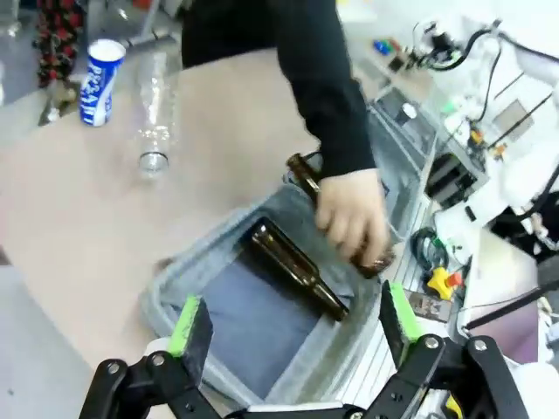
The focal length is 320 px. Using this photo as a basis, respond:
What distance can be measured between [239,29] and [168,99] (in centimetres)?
42.6

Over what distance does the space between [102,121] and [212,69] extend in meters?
0.303

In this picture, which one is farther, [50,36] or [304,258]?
[50,36]

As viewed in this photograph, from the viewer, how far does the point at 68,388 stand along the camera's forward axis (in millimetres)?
813

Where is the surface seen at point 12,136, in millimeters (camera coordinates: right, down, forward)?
(-1285, -375, 1082)

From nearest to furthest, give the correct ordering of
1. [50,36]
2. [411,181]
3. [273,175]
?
[273,175] < [411,181] < [50,36]

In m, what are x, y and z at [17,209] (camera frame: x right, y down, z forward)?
(-0.337, -0.007, 0.304)

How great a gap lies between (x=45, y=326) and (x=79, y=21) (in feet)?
4.004

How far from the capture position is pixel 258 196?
523mm

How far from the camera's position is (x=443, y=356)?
3.56 inches

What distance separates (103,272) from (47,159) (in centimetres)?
18.8

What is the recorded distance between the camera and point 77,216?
34.9cm

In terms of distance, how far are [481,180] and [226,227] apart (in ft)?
6.492

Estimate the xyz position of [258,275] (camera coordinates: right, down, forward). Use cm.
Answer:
(-3.2, 8.5, 44.1)

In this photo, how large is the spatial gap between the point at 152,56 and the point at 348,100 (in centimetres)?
33.2

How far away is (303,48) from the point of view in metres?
0.391

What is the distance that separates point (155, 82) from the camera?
0.433m

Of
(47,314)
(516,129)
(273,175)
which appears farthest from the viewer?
(516,129)

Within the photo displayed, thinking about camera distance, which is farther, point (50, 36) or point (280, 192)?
point (50, 36)

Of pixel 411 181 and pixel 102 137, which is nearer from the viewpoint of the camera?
pixel 102 137

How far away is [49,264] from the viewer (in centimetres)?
30.3

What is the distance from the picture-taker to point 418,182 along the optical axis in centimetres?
68.4

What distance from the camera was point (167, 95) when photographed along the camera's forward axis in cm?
44.1
